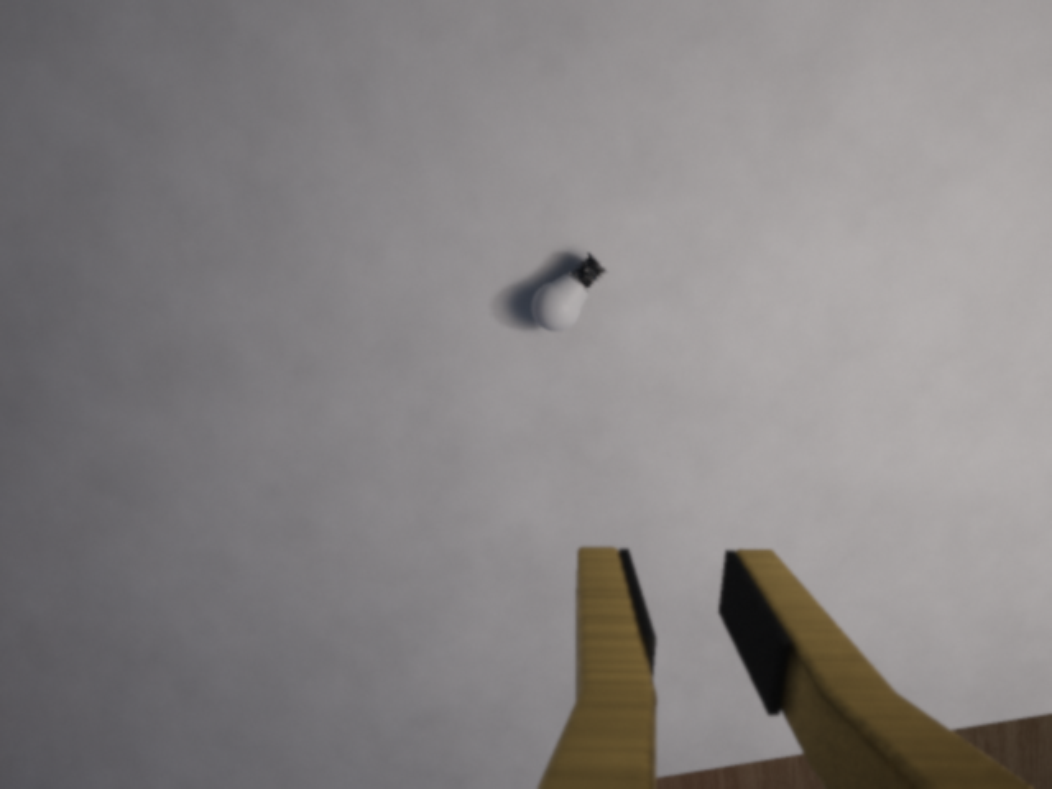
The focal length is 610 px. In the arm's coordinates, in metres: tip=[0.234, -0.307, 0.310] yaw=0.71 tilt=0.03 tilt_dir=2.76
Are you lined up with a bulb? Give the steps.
Bulb: pixel (566, 296)
Spot straight below the gripper: (571, 324)
Offset right in the picture ≈ -0.005 m
Offset up in the picture ≈ 0.019 m
Picture right, in the arm's axes = (cos(yaw), sin(yaw)) = (cos(0.71), sin(0.71)) = (0.758, 0.652)
Picture up, in the arm's axes = (-sin(yaw), cos(yaw)) = (-0.652, 0.758)
Move = offset right * picture right + offset up * picture up = -0.005 * (0.758, 0.652) + 0.019 * (-0.652, 0.758) = (-0.016, 0.011) m
New position = tip + move = (0.234, -0.307) + (-0.016, 0.011) = (0.218, -0.296) m
Length of the move = sqrt((-0.016)^2 + 0.011^2) = 0.019 m
Lined up (within 0.02 m)? 0.019 < 0.02, so yes
